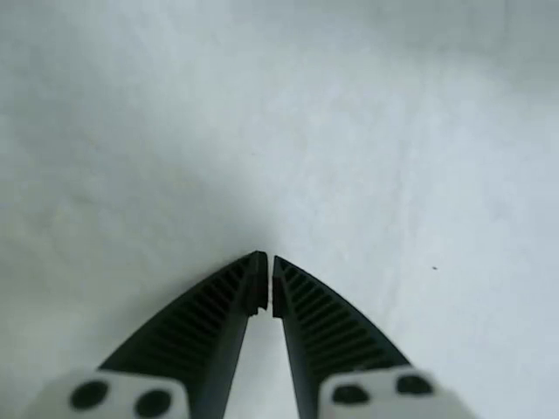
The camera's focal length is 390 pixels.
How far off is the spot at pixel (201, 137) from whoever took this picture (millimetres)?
About 118 mm
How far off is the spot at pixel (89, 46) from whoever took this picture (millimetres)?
About 112 mm
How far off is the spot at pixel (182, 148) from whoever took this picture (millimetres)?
About 118 mm
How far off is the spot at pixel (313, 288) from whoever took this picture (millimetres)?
About 108 mm
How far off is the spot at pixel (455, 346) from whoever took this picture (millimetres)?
About 136 mm
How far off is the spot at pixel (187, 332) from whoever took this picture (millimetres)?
About 91 mm
